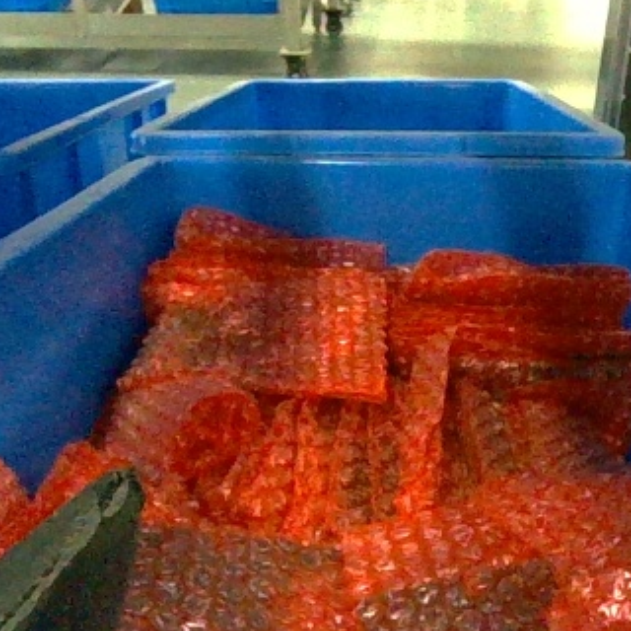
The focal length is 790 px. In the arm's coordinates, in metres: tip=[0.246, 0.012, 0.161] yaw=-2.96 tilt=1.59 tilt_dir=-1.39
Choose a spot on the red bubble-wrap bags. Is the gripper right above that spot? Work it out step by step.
Red bubble-wrap bags: at (409, 572)
Going straight down, the gripper lands: below the picture
Gap right in the picture ≈ -0.001 m
Gap up in the picture ≈ 0.117 m
Picture right, in the arm's axes = (cos(yaw), sin(yaw)) = (cos(-2.96), sin(-2.96)) = (-0.984, -0.181)
Picture up, in the arm's axes = (-sin(yaw), cos(yaw)) = (0.181, -0.984)
Move = gap right × picture right + gap up × picture up = -0.001 × (-0.984, -0.181) + 0.117 × (0.181, -0.984) = (0.022, -0.115) m
Goal = tip + move = (0.246, 0.012) + (0.022, -0.115) = (0.268, -0.103) m
Distance to move = √(0.022² + (-0.115)²) = 0.117 m
Lined up (within 0.02 m)? 0.117 ≥ 0.02, so no
